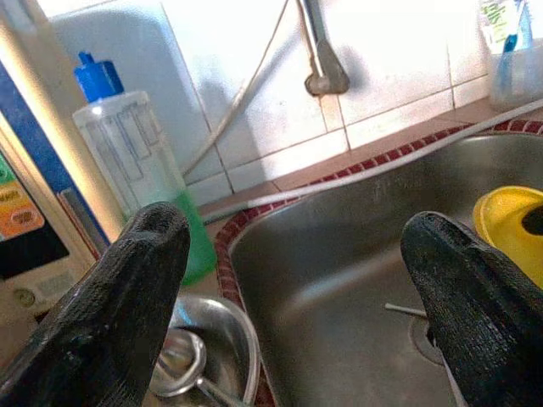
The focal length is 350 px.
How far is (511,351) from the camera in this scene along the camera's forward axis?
0.061 metres

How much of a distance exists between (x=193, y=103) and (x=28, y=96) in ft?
0.717

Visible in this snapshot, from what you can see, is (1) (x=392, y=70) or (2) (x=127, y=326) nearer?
(2) (x=127, y=326)

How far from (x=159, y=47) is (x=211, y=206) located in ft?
0.686

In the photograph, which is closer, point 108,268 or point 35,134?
point 108,268

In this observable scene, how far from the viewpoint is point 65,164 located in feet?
0.859

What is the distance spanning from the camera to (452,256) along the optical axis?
0.079 metres

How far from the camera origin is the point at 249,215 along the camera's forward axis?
0.421 meters

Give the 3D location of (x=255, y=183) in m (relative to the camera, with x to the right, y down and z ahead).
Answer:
(-0.026, -0.029, 0.495)

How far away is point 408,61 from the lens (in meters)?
0.501

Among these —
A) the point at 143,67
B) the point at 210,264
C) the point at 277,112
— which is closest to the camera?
the point at 210,264

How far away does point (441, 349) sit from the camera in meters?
0.081

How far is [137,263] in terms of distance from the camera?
0.071m

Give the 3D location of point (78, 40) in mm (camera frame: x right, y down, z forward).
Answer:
(-225, -188, 390)

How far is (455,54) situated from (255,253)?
428 mm

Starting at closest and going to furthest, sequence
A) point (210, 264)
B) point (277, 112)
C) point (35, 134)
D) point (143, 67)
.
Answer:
point (35, 134)
point (210, 264)
point (143, 67)
point (277, 112)

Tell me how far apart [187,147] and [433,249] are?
407mm

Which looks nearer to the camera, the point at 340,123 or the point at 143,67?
the point at 143,67

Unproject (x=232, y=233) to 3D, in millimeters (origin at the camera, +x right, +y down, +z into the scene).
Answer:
(-48, 35, 397)

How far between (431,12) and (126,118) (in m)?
0.461

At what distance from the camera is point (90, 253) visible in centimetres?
28.9

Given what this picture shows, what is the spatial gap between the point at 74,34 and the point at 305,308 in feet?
1.405

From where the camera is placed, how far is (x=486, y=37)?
0.450 meters
